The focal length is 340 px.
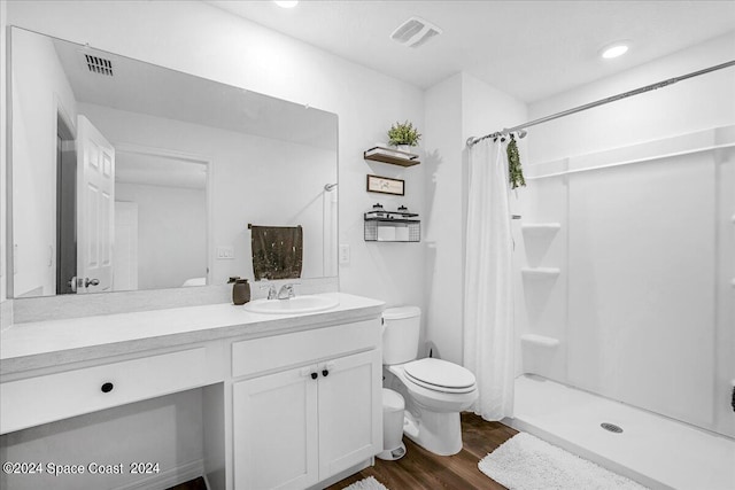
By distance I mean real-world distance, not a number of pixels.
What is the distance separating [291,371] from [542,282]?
92.3 inches

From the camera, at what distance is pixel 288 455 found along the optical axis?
1.49m

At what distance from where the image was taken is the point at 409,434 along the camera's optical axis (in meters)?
2.10

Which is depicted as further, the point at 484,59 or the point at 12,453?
the point at 484,59

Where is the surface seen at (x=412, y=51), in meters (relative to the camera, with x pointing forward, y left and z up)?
(2.23, -0.30, 1.28)

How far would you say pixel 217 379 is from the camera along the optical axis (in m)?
1.33

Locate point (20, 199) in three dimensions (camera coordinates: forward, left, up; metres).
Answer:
(1.36, 1.39, 0.18)

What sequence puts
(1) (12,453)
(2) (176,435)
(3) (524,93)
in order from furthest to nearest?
(3) (524,93) → (2) (176,435) → (1) (12,453)

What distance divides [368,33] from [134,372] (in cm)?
208

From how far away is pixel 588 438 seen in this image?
1996 millimetres

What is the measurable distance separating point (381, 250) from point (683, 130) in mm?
2121

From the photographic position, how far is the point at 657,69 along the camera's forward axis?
7.57 ft

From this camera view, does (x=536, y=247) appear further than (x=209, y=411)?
Yes

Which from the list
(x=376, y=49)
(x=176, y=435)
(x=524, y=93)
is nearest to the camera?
(x=176, y=435)

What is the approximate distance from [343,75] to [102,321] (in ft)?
6.44

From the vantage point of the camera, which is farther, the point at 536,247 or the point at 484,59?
the point at 536,247

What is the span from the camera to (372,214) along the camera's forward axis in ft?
7.60

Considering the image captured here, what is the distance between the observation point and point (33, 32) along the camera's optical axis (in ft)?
4.61

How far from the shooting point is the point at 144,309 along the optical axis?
161cm

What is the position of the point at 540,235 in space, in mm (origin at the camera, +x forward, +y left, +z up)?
(2920, -1490, 79)

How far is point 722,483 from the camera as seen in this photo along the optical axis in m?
1.62

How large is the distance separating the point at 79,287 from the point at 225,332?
745 mm

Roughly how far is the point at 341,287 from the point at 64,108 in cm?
165
